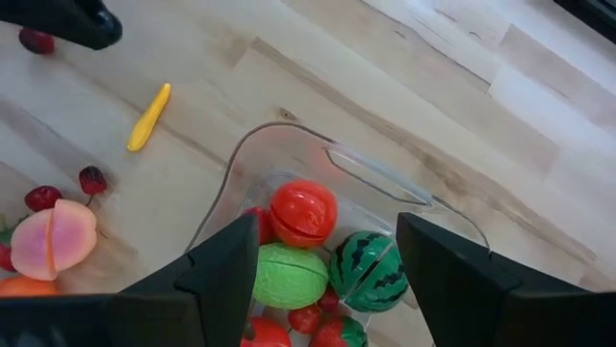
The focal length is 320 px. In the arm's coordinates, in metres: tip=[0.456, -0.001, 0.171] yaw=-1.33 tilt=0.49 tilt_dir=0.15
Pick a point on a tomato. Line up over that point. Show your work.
Tomato: at (302, 206)
Spot straight below the gripper: (312, 217)
Offset right in the picture ≈ -0.008 m
Offset up in the picture ≈ 0.008 m
Picture right, in the arm's axes = (cos(yaw), sin(yaw)) = (cos(-1.33), sin(-1.33)) = (0.238, -0.971)
Picture up, in the arm's axes = (-sin(yaw), cos(yaw)) = (0.971, 0.238)
Move = offset right × picture right + offset up × picture up = -0.008 × (0.238, -0.971) + 0.008 × (0.971, 0.238) = (0.006, 0.010) m
Target = tip + move = (0.456, -0.001) + (0.006, 0.010) = (0.462, 0.009) m
Length of the move = √(0.006² + 0.010²) = 0.012 m
Lined up before the move (within 0.02 m)? 0.012 < 0.02, so yes
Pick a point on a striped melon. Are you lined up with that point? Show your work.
Striped melon: at (367, 271)
Spot straight below the gripper: (312, 217)
Offset right in the picture ≈ 0.038 m
Offset up in the picture ≈ -0.037 m
Picture right, in the arm's axes = (cos(yaw), sin(yaw)) = (cos(-1.33), sin(-1.33)) = (0.238, -0.971)
Picture up, in the arm's axes = (-sin(yaw), cos(yaw)) = (0.971, 0.238)
Move = offset right × picture right + offset up × picture up = 0.038 × (0.238, -0.971) + (-0.037) × (0.971, 0.238) = (-0.027, -0.046) m
Target = tip + move = (0.456, -0.001) + (-0.027, -0.046) = (0.429, -0.047) m
Length of the move = √((-0.027)² + (-0.046)²) = 0.053 m
Lined up (within 0.02 m)? 0.053 ≥ 0.02, so no
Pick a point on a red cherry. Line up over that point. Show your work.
Red cherry: at (43, 196)
Spot straight below the gripper: (312, 217)
Offset right in the picture ≈ -0.210 m
Offset up in the picture ≈ 0.014 m
Picture right, in the arm's axes = (cos(yaw), sin(yaw)) = (cos(-1.33), sin(-1.33)) = (0.238, -0.971)
Picture up, in the arm's axes = (-sin(yaw), cos(yaw)) = (0.971, 0.238)
Move = offset right × picture right + offset up × picture up = -0.210 × (0.238, -0.971) + 0.014 × (0.971, 0.238) = (-0.036, 0.207) m
Target = tip + move = (0.456, -0.001) + (-0.036, 0.207) = (0.420, 0.206) m
Length of the move = √((-0.036)² + 0.207²) = 0.210 m
Lined up before the move (within 0.02 m)? 0.210 ≥ 0.02, so no
